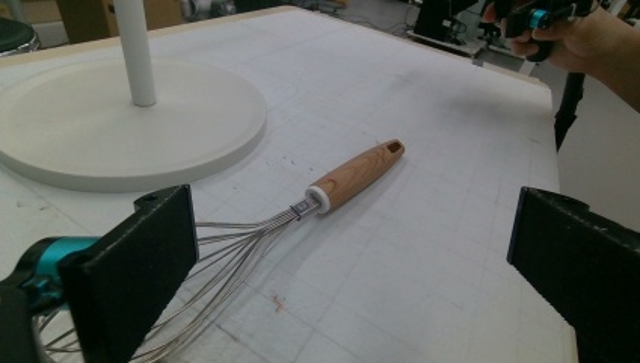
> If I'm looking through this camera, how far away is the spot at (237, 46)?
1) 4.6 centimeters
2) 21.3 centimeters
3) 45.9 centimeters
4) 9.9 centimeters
3
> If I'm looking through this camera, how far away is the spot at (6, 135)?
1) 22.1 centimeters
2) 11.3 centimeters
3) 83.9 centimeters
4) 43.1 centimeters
1
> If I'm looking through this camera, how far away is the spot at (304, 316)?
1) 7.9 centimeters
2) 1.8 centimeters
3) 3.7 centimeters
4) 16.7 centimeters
4
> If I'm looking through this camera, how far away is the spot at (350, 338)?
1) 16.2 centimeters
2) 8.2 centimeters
1
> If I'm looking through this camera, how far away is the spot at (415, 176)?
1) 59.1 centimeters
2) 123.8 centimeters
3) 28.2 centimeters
3
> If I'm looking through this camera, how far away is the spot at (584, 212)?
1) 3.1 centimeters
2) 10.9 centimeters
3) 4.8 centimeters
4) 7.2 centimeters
4
